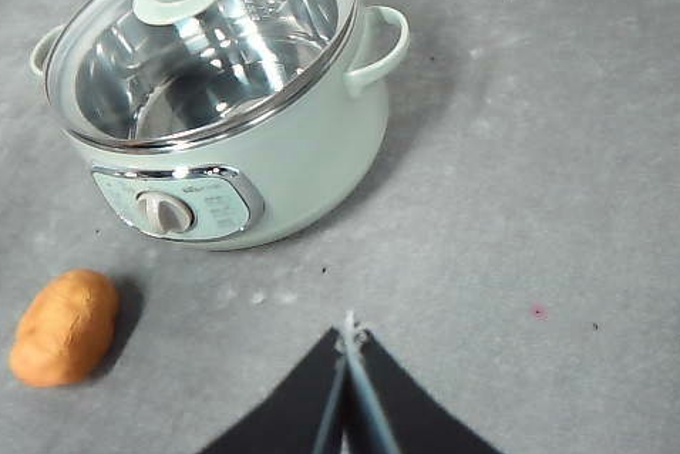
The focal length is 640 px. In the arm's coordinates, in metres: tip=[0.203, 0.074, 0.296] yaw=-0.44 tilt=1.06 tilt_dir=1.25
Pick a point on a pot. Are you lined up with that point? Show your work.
Pot: at (265, 162)
Going straight down, the gripper lands: below the image
Gap right in the image ≈ -0.093 m
Gap up in the image ≈ 0.228 m
Image right, in the arm's axes = (cos(yaw), sin(yaw)) = (cos(-0.44), sin(-0.44)) = (0.905, -0.426)
Image up, in the arm's axes = (-sin(yaw), cos(yaw)) = (0.426, 0.905)
Move = gap right · image right + gap up · image up = -0.093 · (0.905, -0.426) + 0.228 · (0.426, 0.905) = (0.013, 0.246) m
New position = tip + move = (0.203, 0.074) + (0.013, 0.246) = (0.216, 0.320) m
Length of the move = √(0.013² + 0.246²) = 0.246 m
Lined up (within 0.02 m)? 0.246 ≥ 0.02, so no
